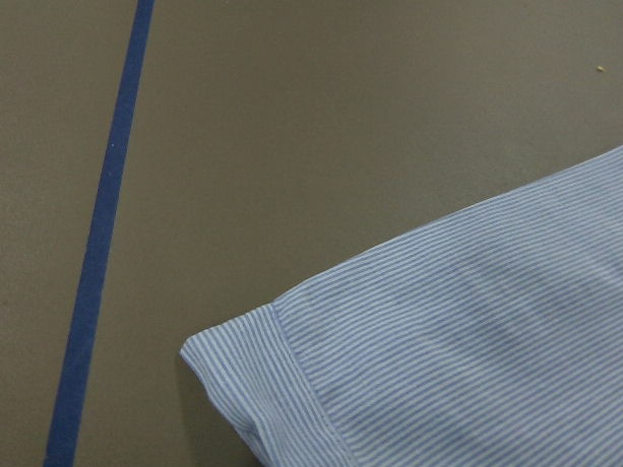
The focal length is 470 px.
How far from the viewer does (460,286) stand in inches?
8.66

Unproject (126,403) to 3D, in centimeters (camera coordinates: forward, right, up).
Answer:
(17.5, -6.9, -6.3)

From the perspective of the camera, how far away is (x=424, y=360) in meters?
0.196

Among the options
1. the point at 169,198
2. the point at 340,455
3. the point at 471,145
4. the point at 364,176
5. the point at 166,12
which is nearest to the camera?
the point at 340,455

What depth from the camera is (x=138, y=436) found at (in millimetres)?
169

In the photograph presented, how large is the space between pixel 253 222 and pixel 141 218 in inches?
2.01

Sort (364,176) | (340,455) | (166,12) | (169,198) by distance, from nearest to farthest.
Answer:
1. (340,455)
2. (169,198)
3. (364,176)
4. (166,12)

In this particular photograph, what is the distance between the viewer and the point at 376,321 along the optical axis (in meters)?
0.203

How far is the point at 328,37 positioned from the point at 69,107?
163 mm

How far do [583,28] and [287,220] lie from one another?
29.4 centimetres

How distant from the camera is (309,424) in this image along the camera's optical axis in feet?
0.568

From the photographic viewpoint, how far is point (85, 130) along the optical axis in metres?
0.241

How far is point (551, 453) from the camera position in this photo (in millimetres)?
183

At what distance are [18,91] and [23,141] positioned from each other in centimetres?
3.6

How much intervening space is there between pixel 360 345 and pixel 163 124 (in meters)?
0.153

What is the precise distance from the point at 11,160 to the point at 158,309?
107 millimetres

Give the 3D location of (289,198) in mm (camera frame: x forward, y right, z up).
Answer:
(236, -11, 17)

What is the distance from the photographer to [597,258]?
241 mm

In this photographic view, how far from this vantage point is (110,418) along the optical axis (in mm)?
171

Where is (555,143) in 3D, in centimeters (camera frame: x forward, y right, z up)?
(28.4, 14.6, 5.4)

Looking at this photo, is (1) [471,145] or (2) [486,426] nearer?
(2) [486,426]

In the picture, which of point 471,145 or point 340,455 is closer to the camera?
point 340,455
